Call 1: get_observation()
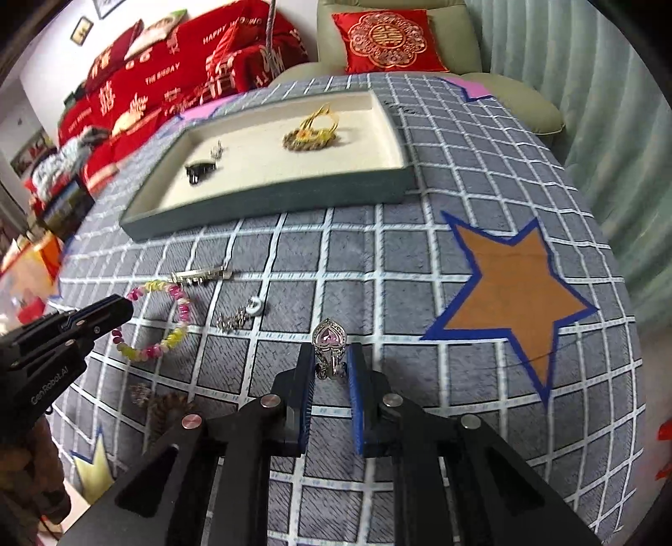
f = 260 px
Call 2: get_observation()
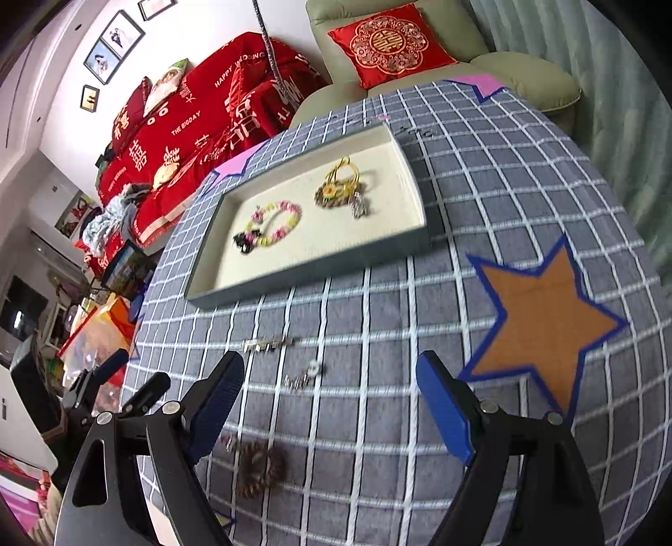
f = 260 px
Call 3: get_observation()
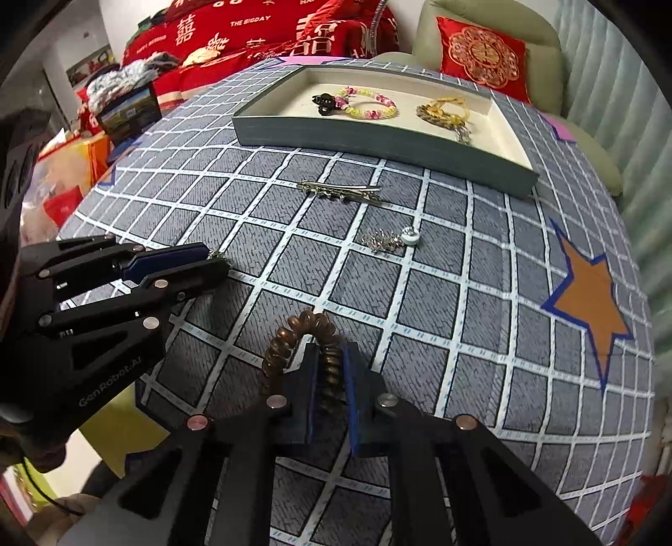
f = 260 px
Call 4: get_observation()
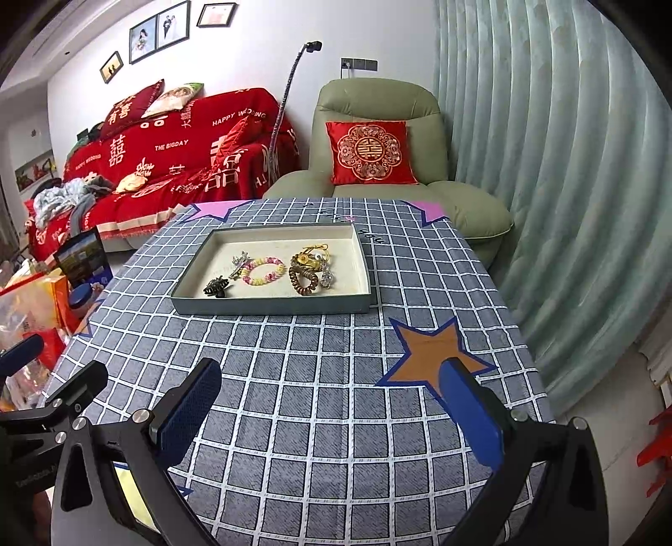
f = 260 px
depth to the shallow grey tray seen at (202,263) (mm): 432
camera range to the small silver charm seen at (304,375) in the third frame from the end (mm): 208
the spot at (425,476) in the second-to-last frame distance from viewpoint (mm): 44
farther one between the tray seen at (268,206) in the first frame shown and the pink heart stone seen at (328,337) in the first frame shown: tray
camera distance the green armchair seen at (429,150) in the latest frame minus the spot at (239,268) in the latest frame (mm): 751
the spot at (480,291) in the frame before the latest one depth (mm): 142
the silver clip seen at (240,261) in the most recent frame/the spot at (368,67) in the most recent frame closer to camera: silver clip seen at (240,261) in the most recent frame
